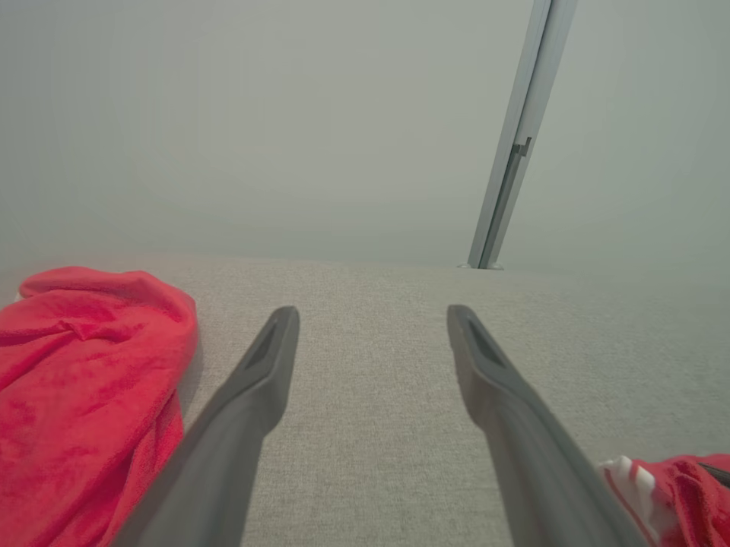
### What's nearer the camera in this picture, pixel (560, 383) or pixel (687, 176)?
Pixel (560, 383), by the look of it.

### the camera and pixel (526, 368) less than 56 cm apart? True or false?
True.

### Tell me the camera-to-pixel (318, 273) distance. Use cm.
41.1 cm from the camera.

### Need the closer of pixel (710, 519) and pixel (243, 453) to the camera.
Pixel (243, 453) sits closer.

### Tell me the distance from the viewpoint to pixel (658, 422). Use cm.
The camera is 24.4 cm from pixel (658, 422).

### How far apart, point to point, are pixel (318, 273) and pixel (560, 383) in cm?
Around 25.5 cm, point to point.

